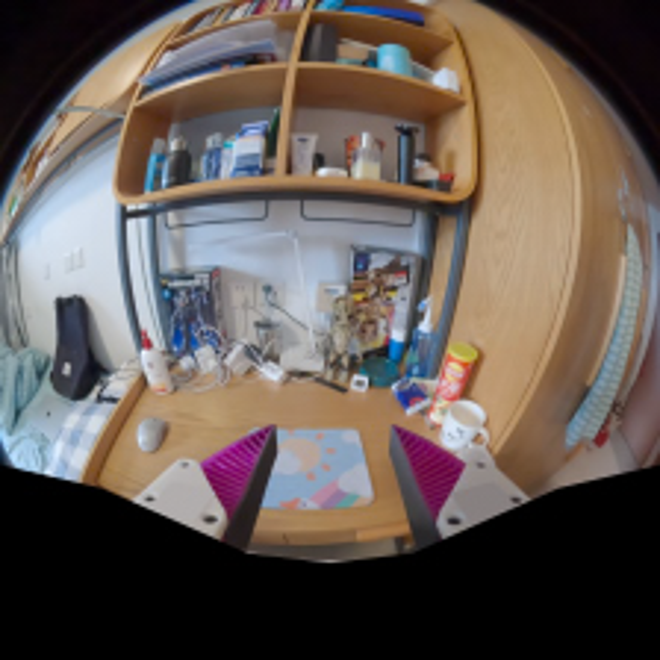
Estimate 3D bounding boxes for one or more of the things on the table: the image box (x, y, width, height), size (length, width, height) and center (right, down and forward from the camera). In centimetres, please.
- white computer mouse: [138, 418, 30, 36], [8.9, 7.0, 3.3], [-42.9, 25.3, 47.2] cm
- white mug: [439, 401, 50, 50], [12.0, 9.1, 9.2], [31.4, 23.4, 51.7] cm

